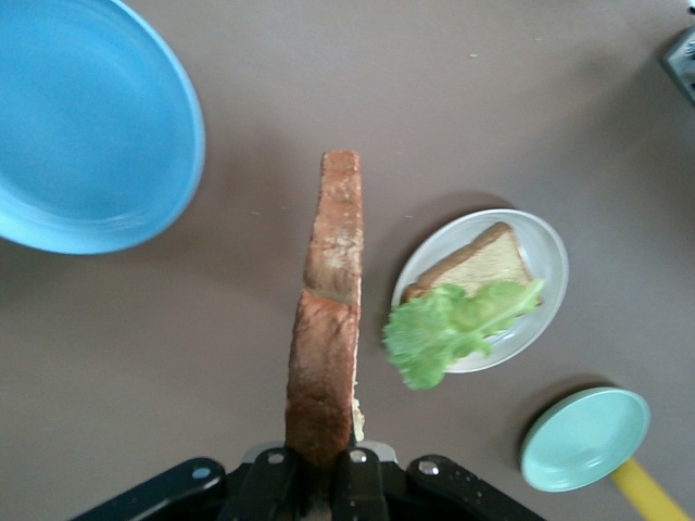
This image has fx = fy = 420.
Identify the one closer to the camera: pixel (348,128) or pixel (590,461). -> Pixel (348,128).
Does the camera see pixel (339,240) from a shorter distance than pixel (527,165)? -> Yes.
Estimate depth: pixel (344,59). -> 351 millimeters.
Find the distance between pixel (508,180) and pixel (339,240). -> 359 millimeters.
